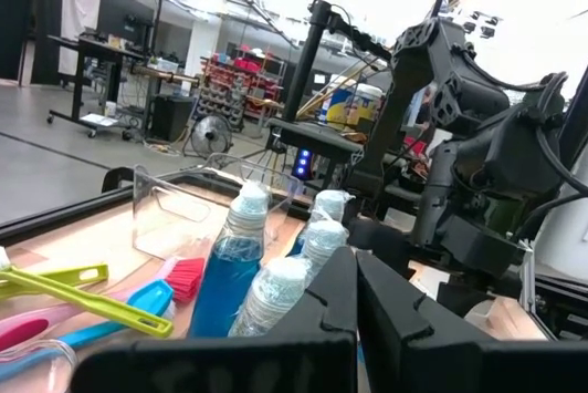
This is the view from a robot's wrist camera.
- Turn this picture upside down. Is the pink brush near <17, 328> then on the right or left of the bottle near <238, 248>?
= right
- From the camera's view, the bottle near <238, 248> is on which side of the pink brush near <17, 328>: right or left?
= right
